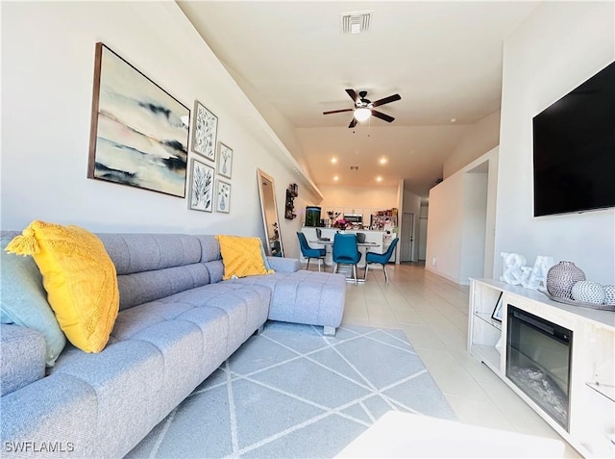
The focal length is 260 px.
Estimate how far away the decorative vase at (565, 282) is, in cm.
143.6
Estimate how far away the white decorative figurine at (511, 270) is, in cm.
193.9
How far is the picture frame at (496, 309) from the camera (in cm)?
200.0
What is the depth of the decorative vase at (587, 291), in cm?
130.3
